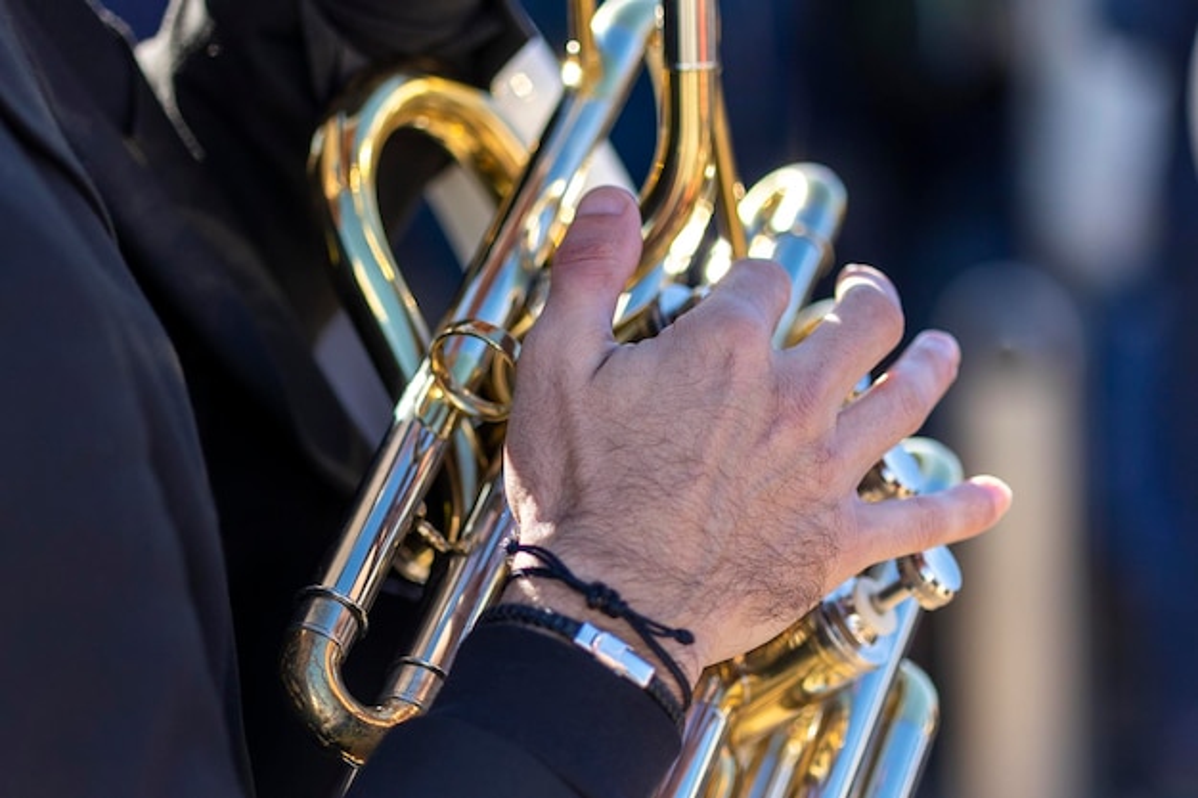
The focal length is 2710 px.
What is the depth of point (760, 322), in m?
0.77
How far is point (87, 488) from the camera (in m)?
0.70
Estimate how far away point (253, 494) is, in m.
0.87
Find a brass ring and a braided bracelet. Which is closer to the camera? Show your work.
Brass ring: pixel (462, 391), depth ≈ 80.6 cm
Braided bracelet: pixel (594, 647), depth ≈ 72.3 cm
Depths: 72.3 < 80.6
Closer: braided bracelet
